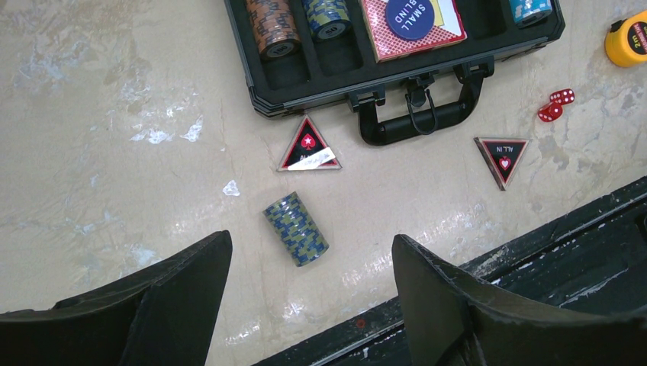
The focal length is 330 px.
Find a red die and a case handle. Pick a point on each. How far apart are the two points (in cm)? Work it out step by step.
Red die: at (562, 97), depth ≈ 38.3 cm
Case handle: at (423, 122), depth ≈ 35.0 cm
Offset in the image plane ≈ 17.8 cm
Depth offset = 38.3 − 35.0 = 3.3 cm
Straight-line distance = √(offset in the image plane² + depth offset²) = √(17.8² + 3.3²) = 18.1 cm
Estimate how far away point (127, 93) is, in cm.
33.1
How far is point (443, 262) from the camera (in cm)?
10.5
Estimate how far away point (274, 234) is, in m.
0.350
